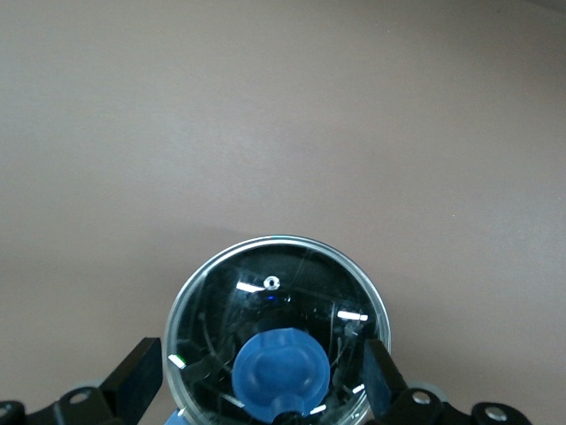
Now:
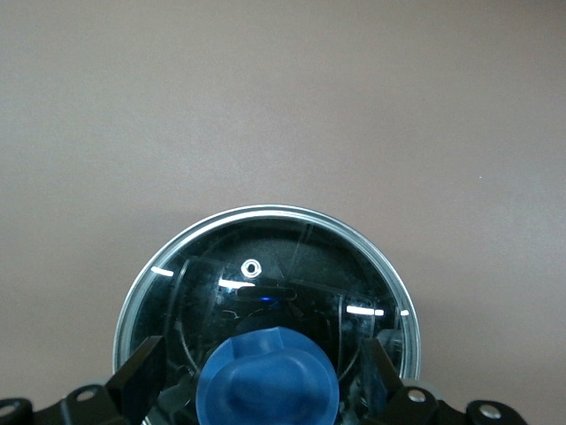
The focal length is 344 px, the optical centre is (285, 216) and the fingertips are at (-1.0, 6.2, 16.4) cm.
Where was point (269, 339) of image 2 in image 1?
[285, 335]
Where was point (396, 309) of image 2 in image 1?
[375, 316]
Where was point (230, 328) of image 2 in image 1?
[252, 323]
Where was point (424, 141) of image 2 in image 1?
[411, 182]
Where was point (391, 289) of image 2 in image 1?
[372, 303]
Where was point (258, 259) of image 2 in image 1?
[277, 276]
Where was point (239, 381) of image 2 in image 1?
[261, 363]
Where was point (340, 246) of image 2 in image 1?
[337, 269]
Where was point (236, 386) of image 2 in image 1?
[259, 366]
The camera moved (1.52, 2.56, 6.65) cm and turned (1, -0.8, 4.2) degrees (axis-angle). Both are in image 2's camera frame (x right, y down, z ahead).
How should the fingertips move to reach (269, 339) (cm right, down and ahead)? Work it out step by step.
Same point in image 1: (285, 335)
Lens distortion: small
With the camera's turn undone = (285, 335) rotated by (-1, 0.8, -4.2) degrees = (299, 341)
Parallax in x = 299 − 269 = 30 px
Pixels from centre = 299 − 285 = 14 px
Depth = (focal length × move right − pixels from centre × move ahead) / parallax = (344 × 1.52 − 14 × 6.65) / 30 = (522.88 − 93.1) / 30 = 429.78 / 30 = 14.3 cm
Right of the camera = (x − centre x) × depth / focal length = (269 − 285) × 14.3 / 344 = -0.7 cm
Down from the camera = (y − centre y) × depth / focal length = (339 − 216) × 14.3 / 344 = 5.1 cm
Offset = (right, down, depth) − fingertips = (-0.7, 5.1, 14.3) − (-1.0, 6.2, 16.4) = (0.3, -1.1, -2.1) cm
Is that point where the fingertips would close? maybe
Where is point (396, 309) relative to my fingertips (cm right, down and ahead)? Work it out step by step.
Same point in image 1: (375, 316)
Lens distortion: small
With the camera's turn undone = (375, 316) rotated by (-1, 0.8, -4.2) degrees = (388, 316)
Parallax in x = 388 − 396 = -8 px, too small to triangulate
Depth ≈ 19.7 cm
Right of the camera = (x − centre x) × depth / focal length = (396 − 285) × 19.7 / 344 = 6.4 cm
Down from the camera = (y − centre y) × depth / focal length = (309 − 216) × 19.7 / 344 = 5.3 cm
Offset = (right, down, depth) − fingertips = (6.4, 5.3, 19.7) − (-1.0, 6.2, 16.4) = (7.4, -0.9, 3.3) cm
Is that point where the fingertips would close? no
